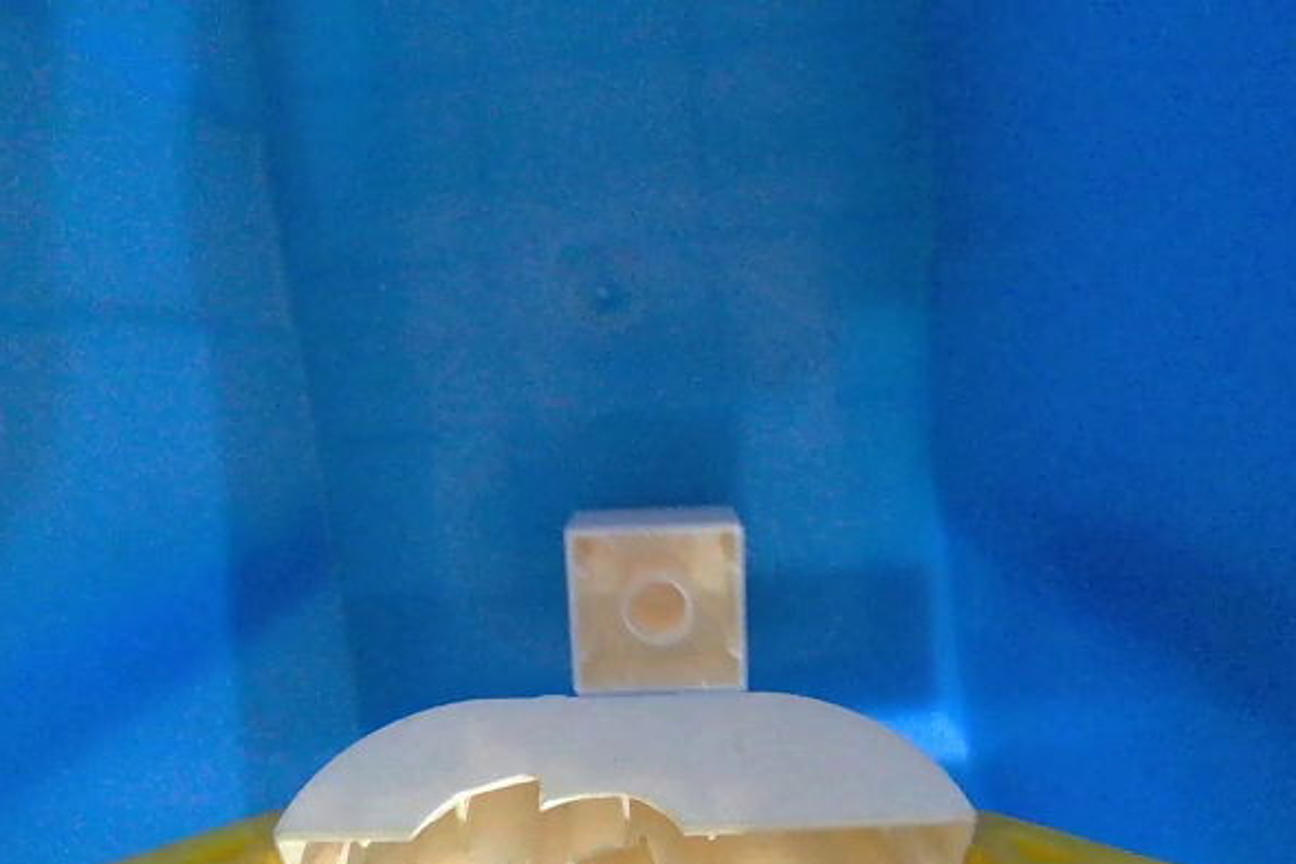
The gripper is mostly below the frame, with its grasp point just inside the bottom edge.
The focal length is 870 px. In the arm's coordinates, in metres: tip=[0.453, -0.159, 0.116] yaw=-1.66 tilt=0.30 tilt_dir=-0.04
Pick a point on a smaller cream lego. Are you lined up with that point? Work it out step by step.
Smaller cream lego: pixel (656, 601)
Going straight down, the gripper lands at: (626, 857)
Offset right in the image: about 0.005 m
Offset up in the image: about 0.012 m
Image right, in the arm's axes = (cos(yaw), sin(yaw)) = (cos(-1.66), sin(-1.66)) = (-0.089, -0.996)
Image up, in the arm's axes = (-sin(yaw), cos(yaw)) = (0.996, -0.089)
Move = offset right * image right + offset up * image up = 0.005 * (-0.089, -0.996) + 0.012 * (0.996, -0.089) = (0.012, -0.006) m
New position = tip + move = (0.453, -0.159) + (0.012, -0.006) = (0.465, -0.165) m
Distance to move = sqrt(0.012^2 + (-0.006)^2) = 0.013 m
Lined up (within 0.02 m)? 0.013 < 0.02, so yes
